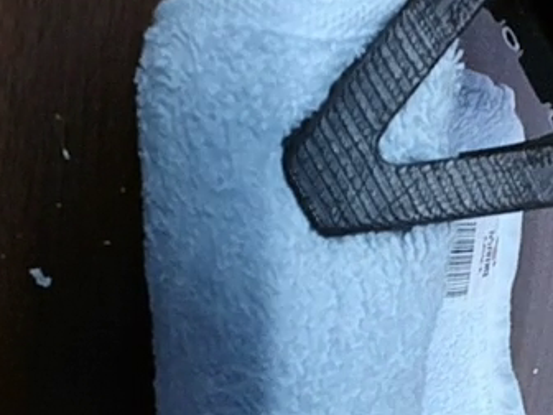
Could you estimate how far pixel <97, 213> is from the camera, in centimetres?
~10.5 centimetres.
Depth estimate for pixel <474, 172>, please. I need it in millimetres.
~82 millimetres.
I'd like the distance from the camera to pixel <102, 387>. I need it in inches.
~4.3 inches.
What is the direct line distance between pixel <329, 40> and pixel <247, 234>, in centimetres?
~3.2 centimetres.
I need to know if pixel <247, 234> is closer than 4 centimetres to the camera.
Nope.
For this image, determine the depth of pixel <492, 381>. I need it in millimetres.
~179 millimetres.
